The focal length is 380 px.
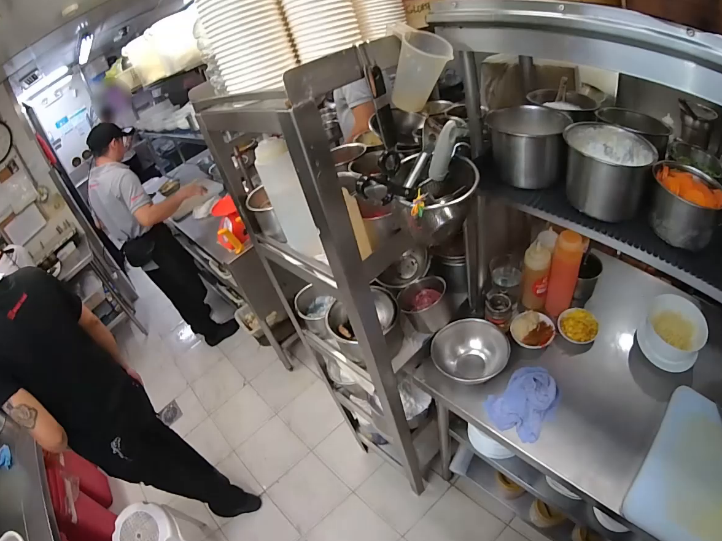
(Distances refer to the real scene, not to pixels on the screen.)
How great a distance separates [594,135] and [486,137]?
0.652ft

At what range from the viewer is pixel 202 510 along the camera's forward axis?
4.656ft

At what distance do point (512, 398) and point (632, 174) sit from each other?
51.6 cm

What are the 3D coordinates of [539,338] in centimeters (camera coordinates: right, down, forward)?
(42.4, 15.4, 82.1)

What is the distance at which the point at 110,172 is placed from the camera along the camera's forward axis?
5.047ft

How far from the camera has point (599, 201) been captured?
1.627 ft

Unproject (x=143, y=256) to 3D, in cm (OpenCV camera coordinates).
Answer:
(-110.8, -9.2, 172.1)

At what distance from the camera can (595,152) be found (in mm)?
545

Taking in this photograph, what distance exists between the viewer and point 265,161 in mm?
622

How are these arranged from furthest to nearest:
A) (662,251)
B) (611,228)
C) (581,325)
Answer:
(581,325) → (611,228) → (662,251)

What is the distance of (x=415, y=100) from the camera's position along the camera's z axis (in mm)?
529

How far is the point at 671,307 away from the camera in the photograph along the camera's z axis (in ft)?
2.502

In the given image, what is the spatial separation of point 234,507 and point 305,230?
1.429m

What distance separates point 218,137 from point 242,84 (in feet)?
0.592

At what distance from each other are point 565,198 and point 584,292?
0.473m

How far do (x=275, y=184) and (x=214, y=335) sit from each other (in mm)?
1924

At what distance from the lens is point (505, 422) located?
717mm

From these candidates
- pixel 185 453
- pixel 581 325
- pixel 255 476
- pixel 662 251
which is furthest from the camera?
pixel 255 476

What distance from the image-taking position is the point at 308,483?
1507mm

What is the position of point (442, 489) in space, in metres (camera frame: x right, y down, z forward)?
(0.341, 0.893, 1.352)

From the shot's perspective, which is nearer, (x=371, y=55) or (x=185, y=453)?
(x=371, y=55)

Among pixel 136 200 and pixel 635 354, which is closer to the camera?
pixel 635 354
